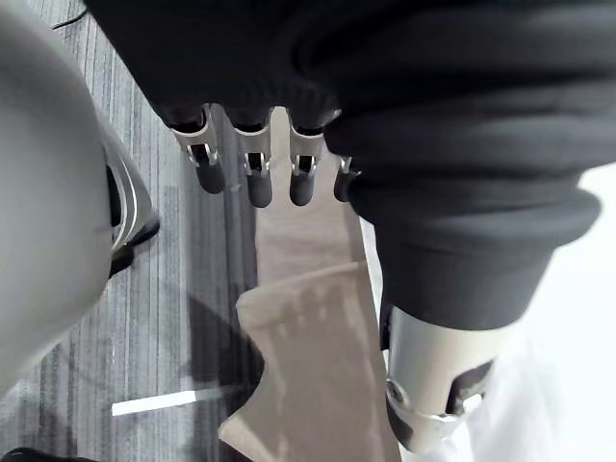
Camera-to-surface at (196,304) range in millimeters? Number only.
615

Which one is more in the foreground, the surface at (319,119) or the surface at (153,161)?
surface at (319,119)

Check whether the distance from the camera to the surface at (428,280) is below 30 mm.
Nope.

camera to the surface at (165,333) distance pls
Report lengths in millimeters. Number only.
585

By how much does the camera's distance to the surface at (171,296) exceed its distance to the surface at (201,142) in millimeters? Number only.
467

